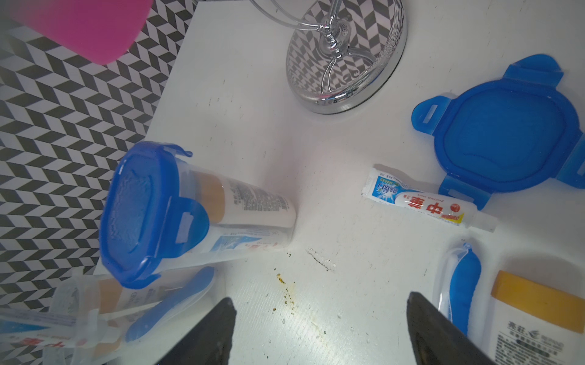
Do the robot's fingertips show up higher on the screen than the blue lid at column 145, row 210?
No.
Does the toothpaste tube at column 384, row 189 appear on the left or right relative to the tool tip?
Right.
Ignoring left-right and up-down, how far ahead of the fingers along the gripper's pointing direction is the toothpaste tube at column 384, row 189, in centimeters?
Approx. 11.2 cm.
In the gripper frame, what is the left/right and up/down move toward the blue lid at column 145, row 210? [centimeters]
Left 9.7 cm and up 2.4 cm.
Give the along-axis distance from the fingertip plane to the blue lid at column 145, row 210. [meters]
Approx. 0.040 m.
